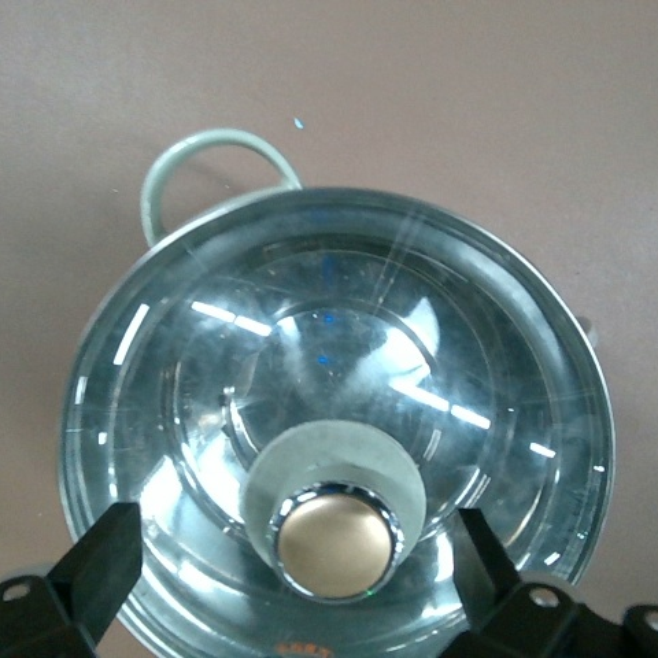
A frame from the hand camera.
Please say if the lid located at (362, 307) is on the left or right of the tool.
right
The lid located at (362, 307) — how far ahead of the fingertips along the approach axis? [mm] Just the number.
120
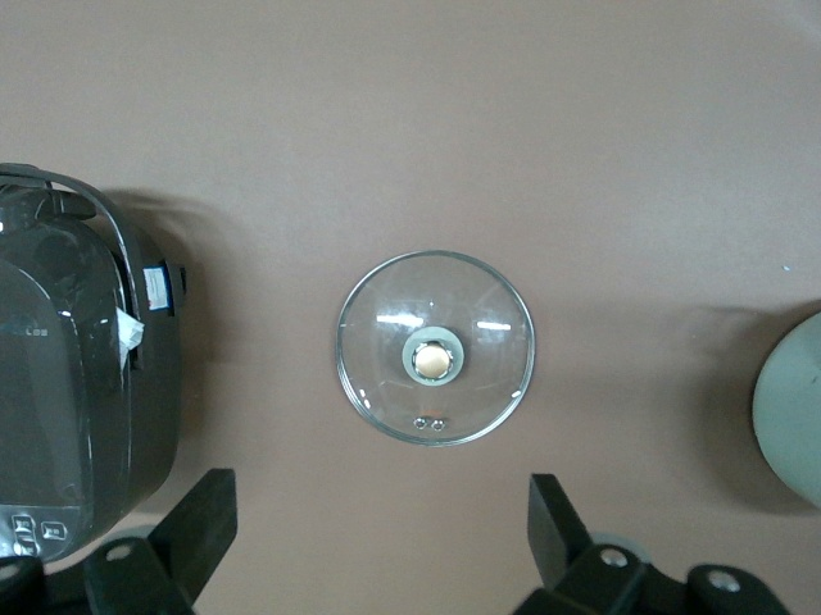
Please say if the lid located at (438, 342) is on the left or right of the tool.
right
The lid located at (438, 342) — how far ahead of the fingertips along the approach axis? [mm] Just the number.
425
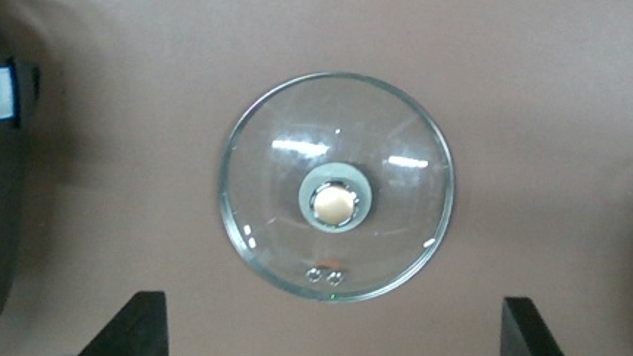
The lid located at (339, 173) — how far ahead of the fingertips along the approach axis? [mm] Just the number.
406
